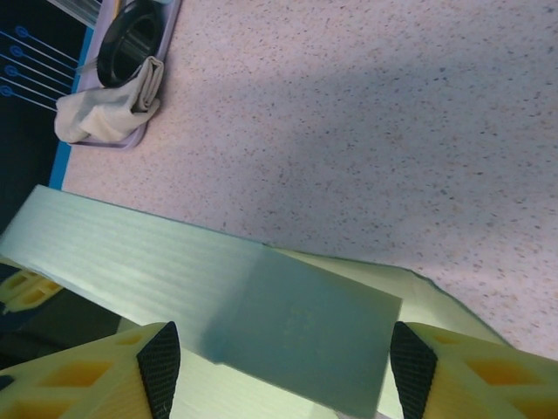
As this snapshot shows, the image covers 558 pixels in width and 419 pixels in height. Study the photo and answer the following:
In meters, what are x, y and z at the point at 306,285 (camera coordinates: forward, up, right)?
(0.104, -0.022, 0.008)

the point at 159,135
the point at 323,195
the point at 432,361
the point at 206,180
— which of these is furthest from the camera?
the point at 159,135

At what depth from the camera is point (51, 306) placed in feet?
0.561

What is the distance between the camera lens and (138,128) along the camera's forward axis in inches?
18.90

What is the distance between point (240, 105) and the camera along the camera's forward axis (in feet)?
1.317

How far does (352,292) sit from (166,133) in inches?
16.76

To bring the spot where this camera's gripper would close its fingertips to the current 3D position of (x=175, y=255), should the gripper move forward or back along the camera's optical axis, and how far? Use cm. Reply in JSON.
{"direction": "forward", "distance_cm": 2.3}

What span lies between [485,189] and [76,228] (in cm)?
26.3

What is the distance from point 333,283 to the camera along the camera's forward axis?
10.4 centimetres

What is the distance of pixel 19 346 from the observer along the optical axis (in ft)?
0.545

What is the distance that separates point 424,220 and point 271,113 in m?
0.198

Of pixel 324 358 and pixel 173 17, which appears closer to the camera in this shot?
pixel 324 358

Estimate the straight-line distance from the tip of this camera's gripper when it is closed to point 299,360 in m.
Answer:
0.010

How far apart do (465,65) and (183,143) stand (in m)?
0.324

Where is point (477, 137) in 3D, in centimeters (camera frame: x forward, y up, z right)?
(26.1, 5.8, 15.2)

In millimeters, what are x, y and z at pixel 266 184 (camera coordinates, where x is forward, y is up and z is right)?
(359, 30, -15)

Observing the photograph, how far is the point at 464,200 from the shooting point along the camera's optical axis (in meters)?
0.257

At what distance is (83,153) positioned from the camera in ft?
1.902

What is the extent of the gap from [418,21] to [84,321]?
1.144 ft

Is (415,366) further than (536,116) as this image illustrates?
No

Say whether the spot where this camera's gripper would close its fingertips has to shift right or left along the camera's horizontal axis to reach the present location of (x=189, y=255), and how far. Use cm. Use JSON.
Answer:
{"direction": "left", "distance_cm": 3.2}

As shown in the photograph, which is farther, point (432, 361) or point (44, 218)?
point (44, 218)

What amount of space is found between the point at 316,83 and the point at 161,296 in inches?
11.71

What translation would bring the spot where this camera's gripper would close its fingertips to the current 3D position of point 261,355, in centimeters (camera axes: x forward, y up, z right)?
(0.5, -0.7, -0.7)

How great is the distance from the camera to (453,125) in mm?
271

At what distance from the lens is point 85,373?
0.071 m

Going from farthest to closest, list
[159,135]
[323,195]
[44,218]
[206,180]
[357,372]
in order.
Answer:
1. [159,135]
2. [206,180]
3. [323,195]
4. [44,218]
5. [357,372]
